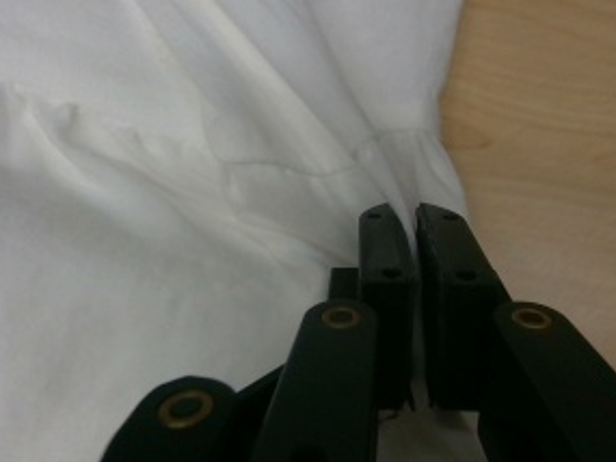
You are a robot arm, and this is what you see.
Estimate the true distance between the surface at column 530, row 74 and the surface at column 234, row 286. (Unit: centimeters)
10.4 cm.

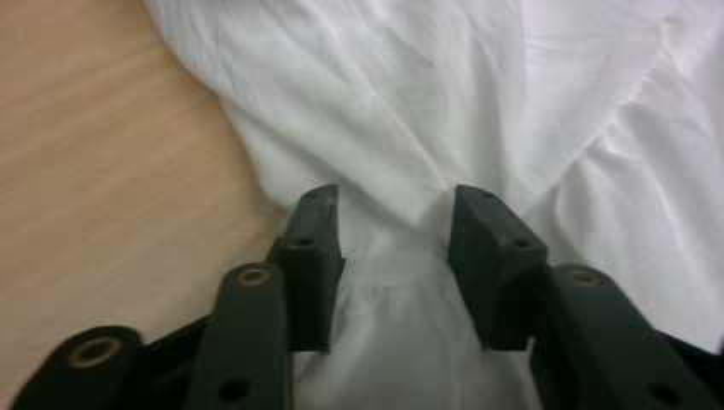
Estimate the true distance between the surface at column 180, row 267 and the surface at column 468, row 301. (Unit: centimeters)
8.4 cm.

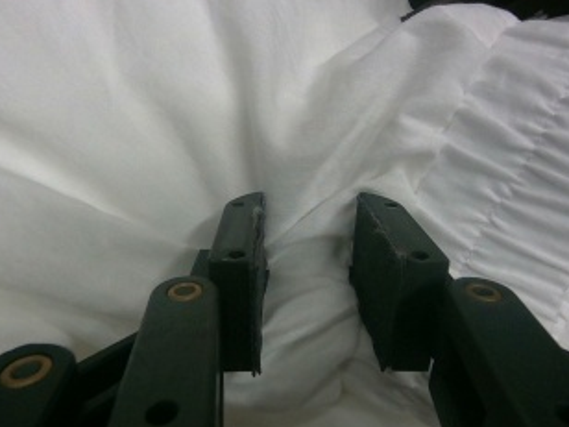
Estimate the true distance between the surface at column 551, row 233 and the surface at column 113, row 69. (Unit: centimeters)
14.0 cm.

